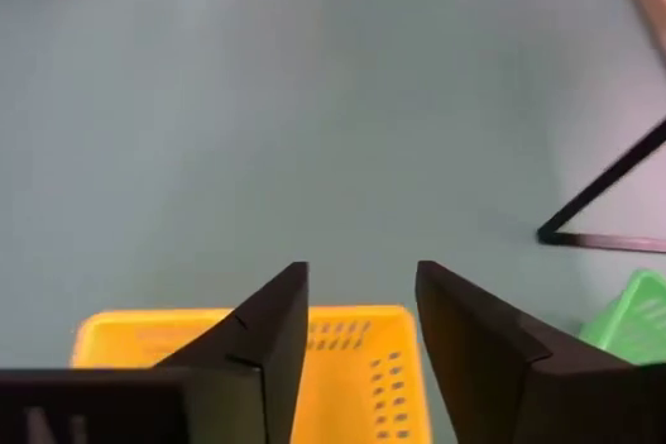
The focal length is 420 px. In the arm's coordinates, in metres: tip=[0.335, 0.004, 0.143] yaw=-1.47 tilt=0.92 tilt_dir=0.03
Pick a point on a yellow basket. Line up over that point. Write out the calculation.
Yellow basket: at (363, 395)
Where the gripper would land: (329, 385)
Gap right in the image ≈ 0.020 m
Gap up in the image ≈ -0.005 m
Image right, in the arm's axes = (cos(yaw), sin(yaw)) = (cos(-1.47), sin(-1.47)) = (0.101, -0.995)
Image up, in the arm's axes = (-sin(yaw), cos(yaw)) = (0.995, 0.101)
Move = gap right × image right + gap up × image up = 0.020 × (0.101, -0.995) + (-0.005) × (0.995, 0.101) = (-0.003, -0.020) m
Target = tip + move = (0.335, 0.004) + (-0.003, -0.020) = (0.332, -0.016) m
Distance to move = √((-0.003)² + (-0.020)²) = 0.02022 m
Lined up before the move (within 0.02 m)? 0.02022 ≥ 0.02, so no
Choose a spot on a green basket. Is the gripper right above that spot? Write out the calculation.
Green basket: at (652, 328)
Where the gripper would land: (329, 385)
Gap right in the image ≈ 0.197 m
Gap up in the image ≈ 0.032 m
Image right, in the arm's axes = (cos(yaw), sin(yaw)) = (cos(-1.47), sin(-1.47)) = (0.101, -0.995)
Image up, in the arm's axes = (-sin(yaw), cos(yaw)) = (0.995, 0.101)
Move = gap right × image right + gap up × image up = 0.197 × (0.101, -0.995) + 0.032 × (0.995, 0.101) = (0.052, -0.193) m
Target = tip + move = (0.335, 0.004) + (0.052, -0.193) = (0.387, -0.189) m
Distance to move = √(0.052² + (-0.193)²) = 0.200 m
Lined up (within 0.02 m)? 0.200 ≥ 0.02, so no
